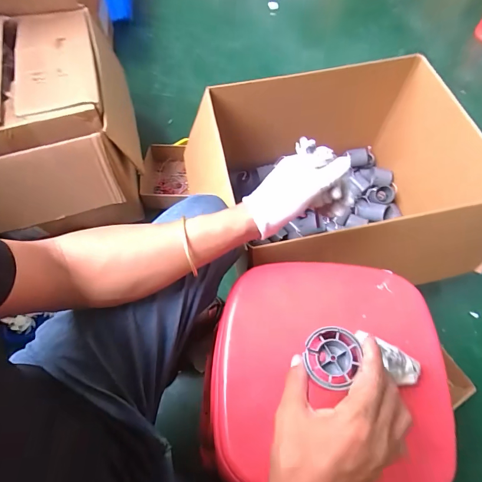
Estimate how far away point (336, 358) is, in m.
0.304
